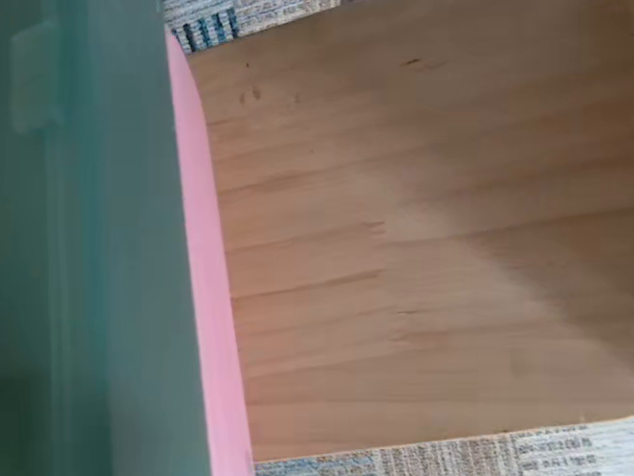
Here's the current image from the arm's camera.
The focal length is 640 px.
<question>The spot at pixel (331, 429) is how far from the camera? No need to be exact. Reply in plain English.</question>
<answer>That's 29 cm.</answer>
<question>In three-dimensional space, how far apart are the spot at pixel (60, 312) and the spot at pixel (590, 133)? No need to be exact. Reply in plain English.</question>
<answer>Approximately 28 cm.</answer>
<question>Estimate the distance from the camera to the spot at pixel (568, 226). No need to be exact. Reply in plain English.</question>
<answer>Roughly 31 cm from the viewpoint.</answer>
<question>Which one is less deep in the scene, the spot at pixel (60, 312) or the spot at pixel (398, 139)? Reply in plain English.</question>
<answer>The spot at pixel (60, 312) is closer.</answer>
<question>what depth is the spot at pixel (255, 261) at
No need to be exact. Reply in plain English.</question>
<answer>32 cm from the camera.</answer>
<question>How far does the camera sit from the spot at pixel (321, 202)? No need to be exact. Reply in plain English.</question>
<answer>Roughly 33 cm from the viewpoint.</answer>
